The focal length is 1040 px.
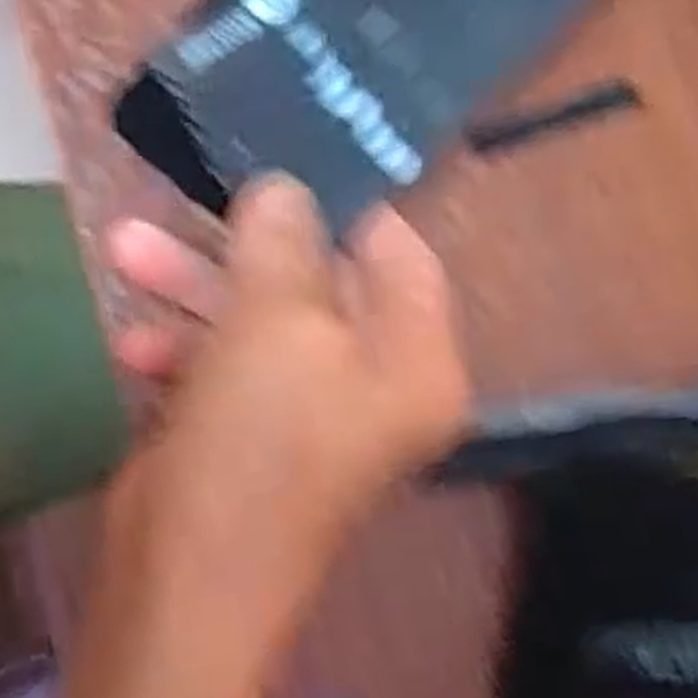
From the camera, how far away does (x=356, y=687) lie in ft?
1.020

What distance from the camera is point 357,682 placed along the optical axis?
311mm

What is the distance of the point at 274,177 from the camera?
269 millimetres

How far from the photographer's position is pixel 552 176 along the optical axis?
0.334m

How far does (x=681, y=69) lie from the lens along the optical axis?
0.343m

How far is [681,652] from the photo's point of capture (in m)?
0.298

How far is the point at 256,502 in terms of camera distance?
0.213 metres

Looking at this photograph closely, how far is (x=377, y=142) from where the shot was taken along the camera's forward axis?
29.0cm

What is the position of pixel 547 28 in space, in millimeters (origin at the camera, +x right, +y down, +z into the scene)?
(59, -99, 324)

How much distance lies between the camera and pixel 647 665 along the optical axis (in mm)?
300
